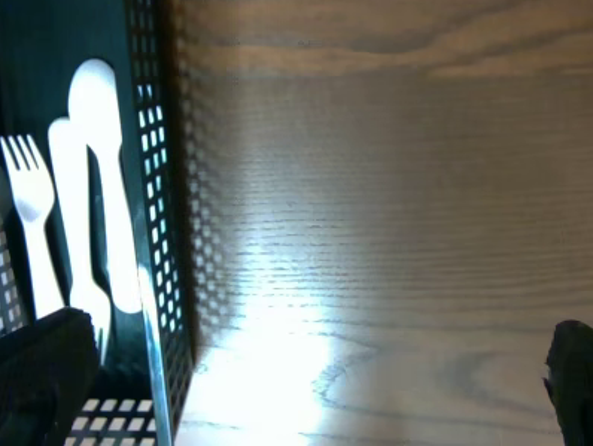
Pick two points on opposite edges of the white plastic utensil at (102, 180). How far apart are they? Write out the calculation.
True size ≈ 15.4 cm
Edges: (88, 61), (117, 307)
Size in pixels = √((117 − 88)² + (307 − 61)²) = 248 px
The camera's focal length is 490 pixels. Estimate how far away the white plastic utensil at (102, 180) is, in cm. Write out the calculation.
Depth = focal length × true size ÷ size in pixels = 490 × 15.4 ÷ 248 = 30.4 cm
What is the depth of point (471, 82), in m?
0.282
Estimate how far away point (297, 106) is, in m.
0.289
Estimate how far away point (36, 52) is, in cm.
28.2
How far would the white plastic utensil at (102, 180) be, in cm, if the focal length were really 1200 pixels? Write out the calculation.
Depth = focal length × true size ÷ size in pixels = 1200 × 15.4 ÷ 248 = 74.5 cm
